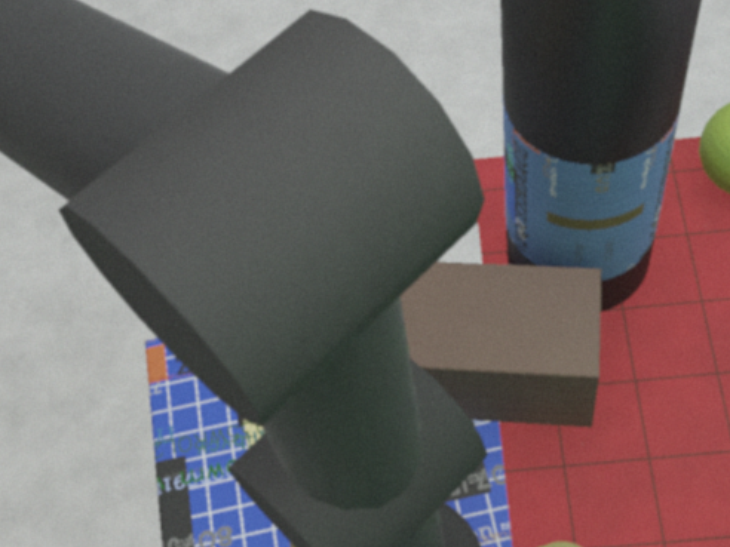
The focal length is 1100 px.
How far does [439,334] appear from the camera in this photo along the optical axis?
22.84 inches

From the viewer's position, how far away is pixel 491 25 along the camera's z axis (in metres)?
1.965

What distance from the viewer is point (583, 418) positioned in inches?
23.87

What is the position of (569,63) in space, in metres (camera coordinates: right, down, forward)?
(0.086, -0.089, 0.460)

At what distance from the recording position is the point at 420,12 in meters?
2.001

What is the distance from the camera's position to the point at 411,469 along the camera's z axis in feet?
1.263

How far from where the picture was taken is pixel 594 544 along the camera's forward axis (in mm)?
584

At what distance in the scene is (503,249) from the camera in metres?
0.681

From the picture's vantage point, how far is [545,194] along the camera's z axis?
55.5 cm

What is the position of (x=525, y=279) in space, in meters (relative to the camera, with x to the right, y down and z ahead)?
(0.087, 0.003, 0.590)

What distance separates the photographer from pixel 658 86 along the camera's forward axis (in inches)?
18.82
